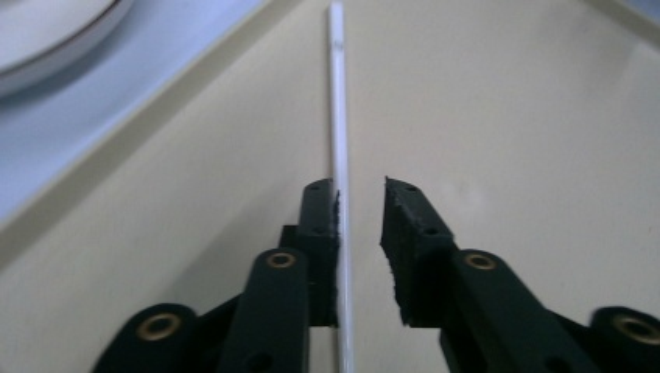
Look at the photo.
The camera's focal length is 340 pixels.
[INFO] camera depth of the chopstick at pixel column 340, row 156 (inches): 6.3
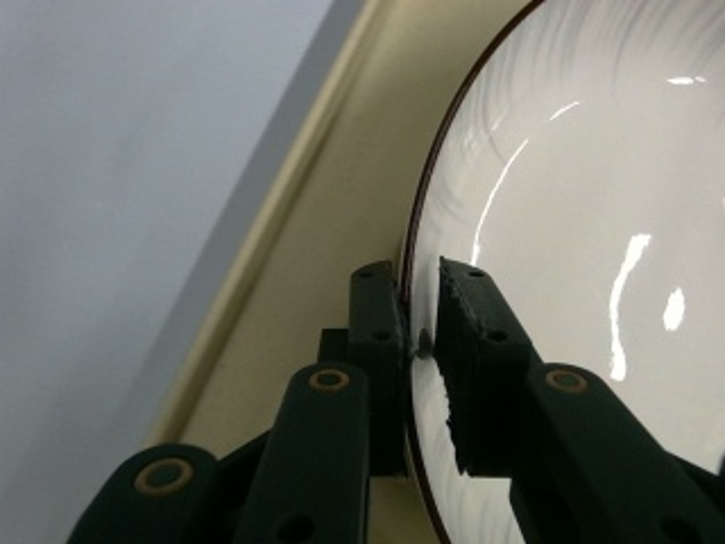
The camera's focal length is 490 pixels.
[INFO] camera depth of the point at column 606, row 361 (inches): 5.6
